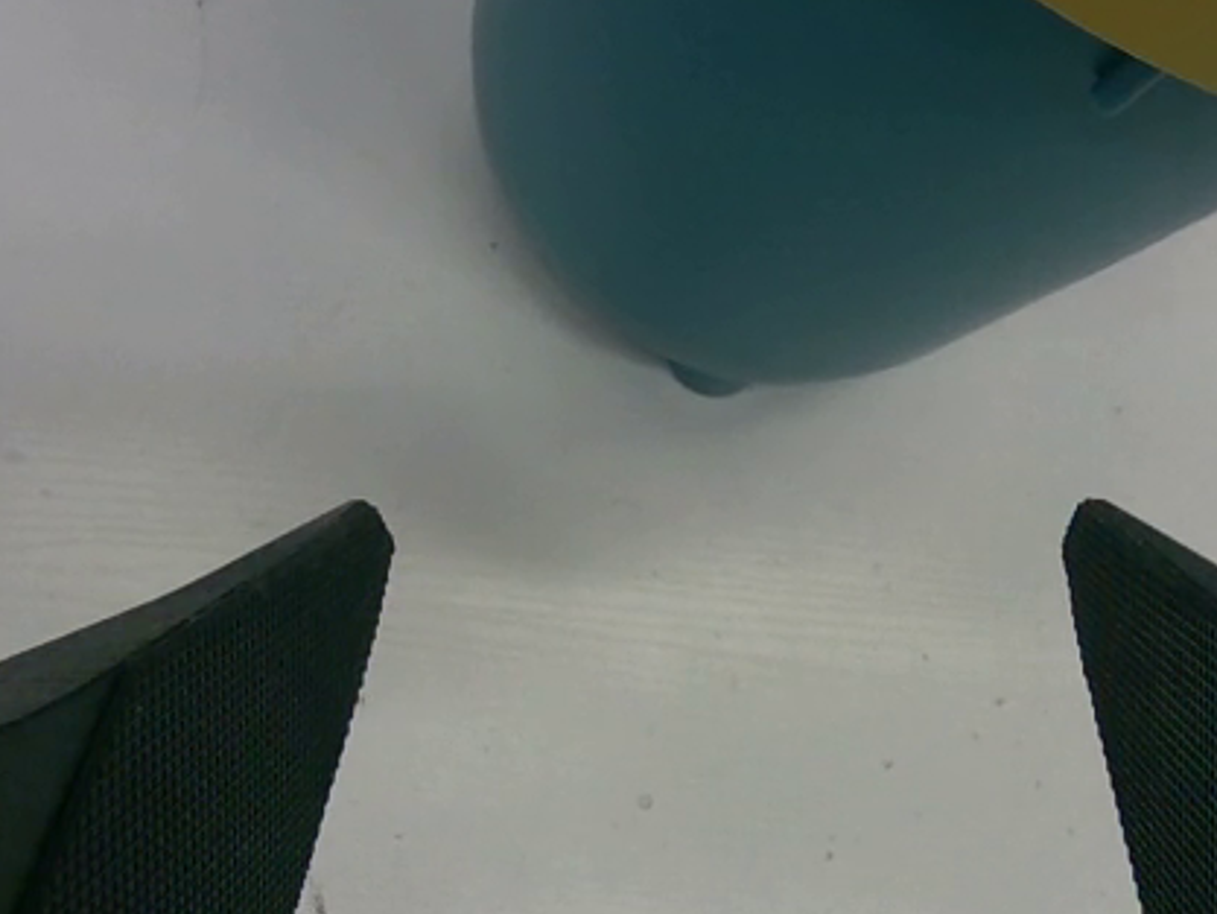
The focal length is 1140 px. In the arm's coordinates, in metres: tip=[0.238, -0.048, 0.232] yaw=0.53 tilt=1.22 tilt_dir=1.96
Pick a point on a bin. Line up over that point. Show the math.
Bin: at (786, 62)
Where the gripper would land: (473, 712)
Error right in the picture ≈ 0.019 m
Error up in the picture ≈ 0.100 m
Picture right, in the arm's axes = (cos(yaw), sin(yaw)) = (cos(0.53), sin(0.53)) = (0.863, 0.506)
Picture up, in the arm's axes = (-sin(yaw), cos(yaw)) = (-0.506, 0.863)
Move = error right × picture right + error up × picture up = 0.019 × (0.863, 0.506) + 0.100 × (-0.506, 0.863) = (-0.034, 0.096) m
New position = tip + move = (0.238, -0.048) + (-0.034, 0.096) = (0.204, 0.048) m
Length of the move = √((-0.034)² + 0.096²) = 0.102 m
Lined up already (within 0.02 m)? 0.102 ≥ 0.02, so no
